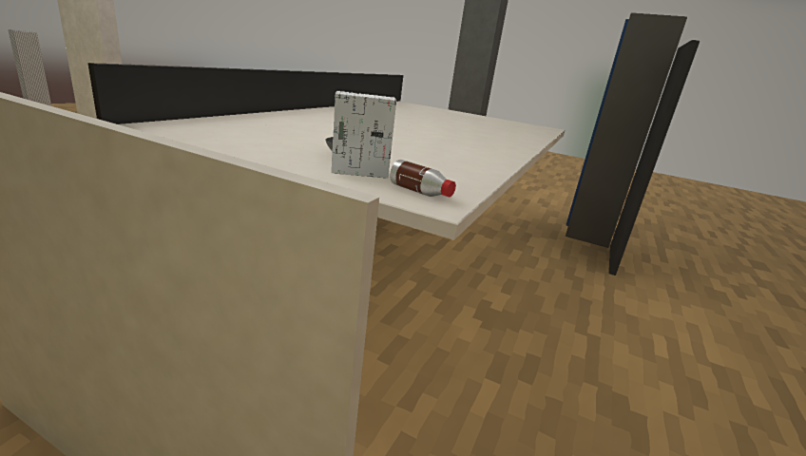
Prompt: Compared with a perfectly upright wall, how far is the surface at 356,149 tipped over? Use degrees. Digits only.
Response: 0

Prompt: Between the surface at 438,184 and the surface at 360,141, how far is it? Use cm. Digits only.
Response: 19.1

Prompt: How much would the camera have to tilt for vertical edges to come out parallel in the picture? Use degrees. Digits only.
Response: 22

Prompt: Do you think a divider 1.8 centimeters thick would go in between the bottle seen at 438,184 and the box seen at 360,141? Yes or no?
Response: Yes.

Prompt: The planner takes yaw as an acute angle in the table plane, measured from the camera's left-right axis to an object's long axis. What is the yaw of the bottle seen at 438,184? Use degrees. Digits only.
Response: 39

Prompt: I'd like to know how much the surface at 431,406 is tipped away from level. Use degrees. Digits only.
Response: 0

